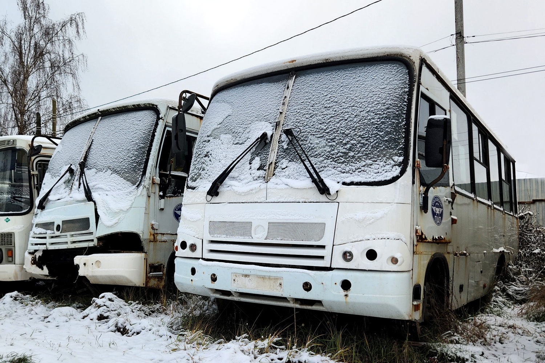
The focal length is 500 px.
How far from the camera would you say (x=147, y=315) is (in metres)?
6.03

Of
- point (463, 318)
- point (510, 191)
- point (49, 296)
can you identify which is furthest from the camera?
point (510, 191)

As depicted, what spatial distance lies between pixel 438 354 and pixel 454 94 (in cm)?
299

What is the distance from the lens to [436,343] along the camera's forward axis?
4.47 metres

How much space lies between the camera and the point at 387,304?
3896 millimetres

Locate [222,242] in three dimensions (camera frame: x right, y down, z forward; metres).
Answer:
(-0.48, 0.59, 4.77)

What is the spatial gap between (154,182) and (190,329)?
2108mm

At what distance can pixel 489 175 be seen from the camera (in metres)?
7.39

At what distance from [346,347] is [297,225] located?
111 centimetres

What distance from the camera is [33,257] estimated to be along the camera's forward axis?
686cm

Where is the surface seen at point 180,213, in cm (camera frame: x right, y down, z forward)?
(-126, 45, 684)

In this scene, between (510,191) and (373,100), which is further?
(510,191)

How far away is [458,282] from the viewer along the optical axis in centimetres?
549

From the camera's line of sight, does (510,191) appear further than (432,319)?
Yes

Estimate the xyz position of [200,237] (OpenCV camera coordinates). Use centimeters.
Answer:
(-72, 56, 495)

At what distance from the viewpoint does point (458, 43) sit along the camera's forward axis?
1354 centimetres

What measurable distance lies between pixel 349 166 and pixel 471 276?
8.86 ft

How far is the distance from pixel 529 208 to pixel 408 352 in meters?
14.2

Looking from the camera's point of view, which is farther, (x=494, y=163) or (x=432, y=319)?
(x=494, y=163)

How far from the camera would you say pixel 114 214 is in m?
6.33

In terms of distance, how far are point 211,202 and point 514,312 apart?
4580 millimetres

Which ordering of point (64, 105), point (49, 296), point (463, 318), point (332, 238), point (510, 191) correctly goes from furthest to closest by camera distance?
1. point (64, 105)
2. point (510, 191)
3. point (49, 296)
4. point (463, 318)
5. point (332, 238)

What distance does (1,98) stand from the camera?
22609 millimetres
